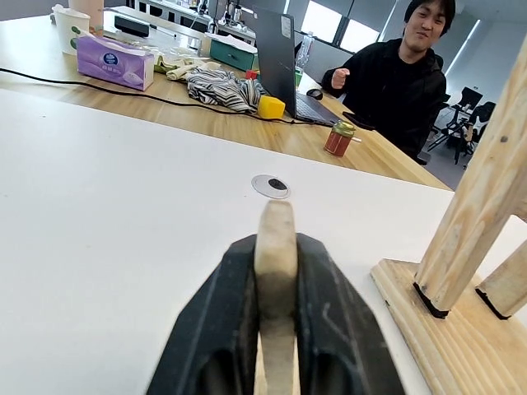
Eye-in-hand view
For a vector drawn from the tissue pack to the yellow block at x=271, y=106 in image coordinates, does its horizontal component point left or right?
Answer: Right.
Where should a robot be, right or left of the tissue pack, to pull it away from the side edge of the picture it's nearest?
Answer: Right.
